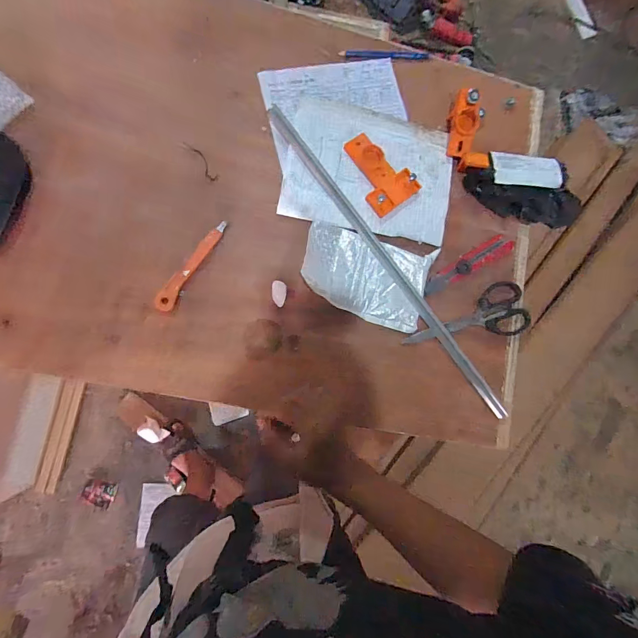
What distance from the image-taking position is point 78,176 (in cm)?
46.0

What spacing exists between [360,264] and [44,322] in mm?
413

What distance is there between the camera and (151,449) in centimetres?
130.4

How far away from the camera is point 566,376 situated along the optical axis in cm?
157.9

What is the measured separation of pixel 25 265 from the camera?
44.3 centimetres

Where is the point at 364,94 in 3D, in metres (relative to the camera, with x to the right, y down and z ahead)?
(0.070, -0.343, 0.549)

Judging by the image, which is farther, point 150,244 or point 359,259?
point 359,259

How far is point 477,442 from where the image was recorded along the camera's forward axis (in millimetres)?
525

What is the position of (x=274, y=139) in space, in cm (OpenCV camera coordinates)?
(-6.4, -25.7, 51.4)

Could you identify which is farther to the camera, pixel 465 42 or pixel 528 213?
pixel 465 42

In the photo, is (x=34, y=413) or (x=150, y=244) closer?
(x=150, y=244)

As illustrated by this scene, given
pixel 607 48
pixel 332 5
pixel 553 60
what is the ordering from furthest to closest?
pixel 553 60, pixel 607 48, pixel 332 5

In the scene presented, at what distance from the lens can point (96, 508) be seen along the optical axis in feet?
4.188

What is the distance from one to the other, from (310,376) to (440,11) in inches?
73.24

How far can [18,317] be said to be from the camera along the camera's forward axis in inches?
17.35

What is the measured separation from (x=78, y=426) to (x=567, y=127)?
240.0cm

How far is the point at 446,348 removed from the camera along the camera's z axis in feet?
1.697

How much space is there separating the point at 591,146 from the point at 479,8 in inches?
33.96

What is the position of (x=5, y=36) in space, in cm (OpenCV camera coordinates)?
(-42.8, -38.6, 49.0)

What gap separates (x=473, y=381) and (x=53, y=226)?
597 mm

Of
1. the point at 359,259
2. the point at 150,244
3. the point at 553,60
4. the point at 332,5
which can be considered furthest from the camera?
the point at 553,60

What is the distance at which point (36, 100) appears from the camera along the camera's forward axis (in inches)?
18.53

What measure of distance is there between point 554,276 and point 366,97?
134.3 centimetres
